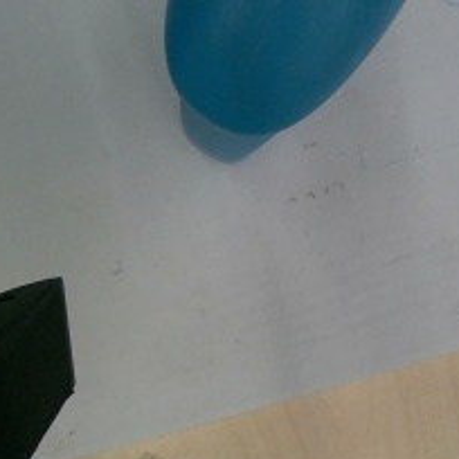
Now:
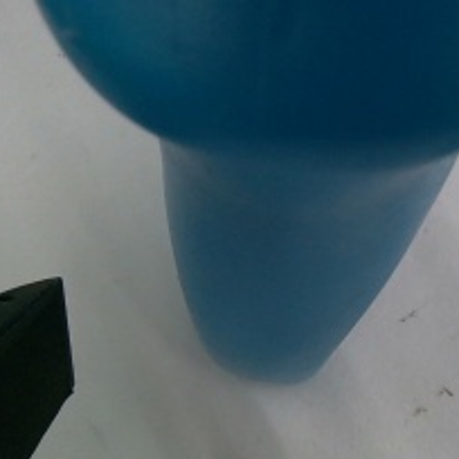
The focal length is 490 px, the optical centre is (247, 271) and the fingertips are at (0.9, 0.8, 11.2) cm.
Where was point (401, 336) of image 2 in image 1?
[302, 155]
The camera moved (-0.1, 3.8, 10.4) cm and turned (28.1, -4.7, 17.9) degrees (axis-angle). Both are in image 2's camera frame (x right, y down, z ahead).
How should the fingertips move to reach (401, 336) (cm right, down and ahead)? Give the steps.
Same point in image 1: (302, 155)
Lens distortion: small
With the camera's turn undone = (302, 155) rotated by (-28.1, 4.7, -17.9) degrees = (342, 378)
Disparity in x = 342 - 401 = -59 px
Pixels from centre = 342 - 247 = 95 px
Depth = (focal length × move right - pixels from centre × move ahead) / disparity = (490 × (-0.1) - 95 × 10.4) / (-59) = (-49 - 988) / (-59) = -1037 / (-59) = 17.6 cm
Right of the camera = (x - centre x) × depth / focal length = (401 - 247) × 17.6 / 490 = 5.5 cm
Down from the camera = (y - centre y) × depth / focal length = (336 - 271) × 17.6 / 490 = 2.3 cm
Offset = (right, down, depth) - fingertips = (5.5, 2.3, 17.6) - (0.9, 0.8, 11.2) = (4.6, 1.5, 6.4) cm
Between the fingers? no
